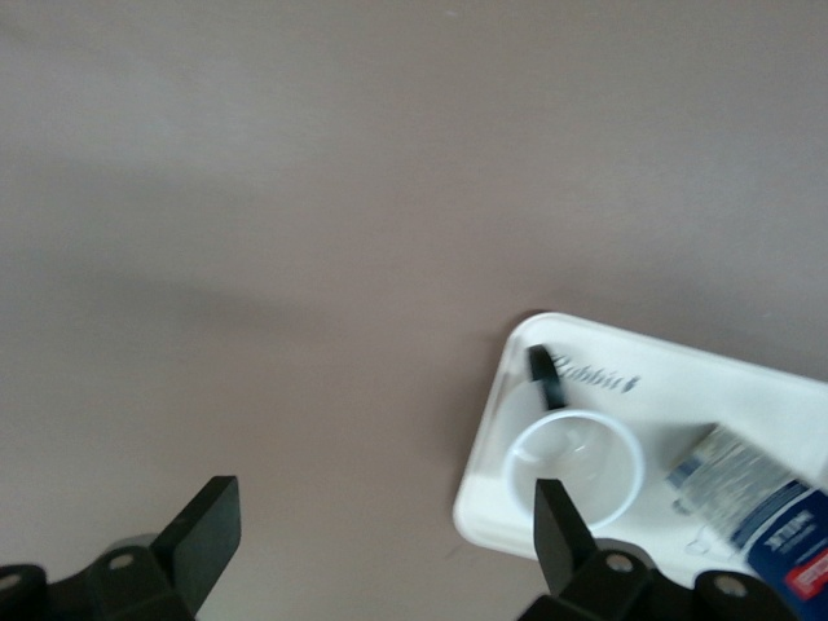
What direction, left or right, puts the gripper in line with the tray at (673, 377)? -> right
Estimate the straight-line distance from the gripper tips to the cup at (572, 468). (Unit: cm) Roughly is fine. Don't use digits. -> thirty centimetres
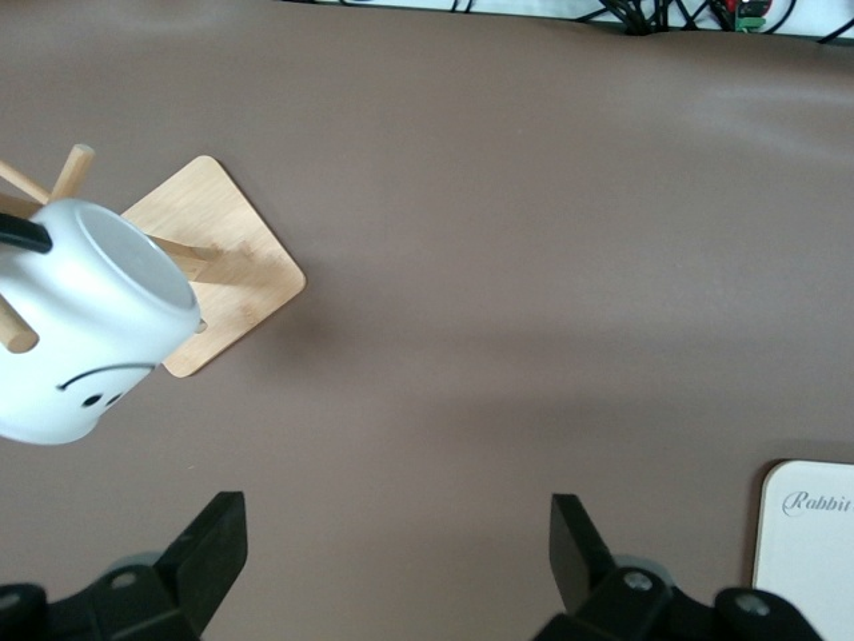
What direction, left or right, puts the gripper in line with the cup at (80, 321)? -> left
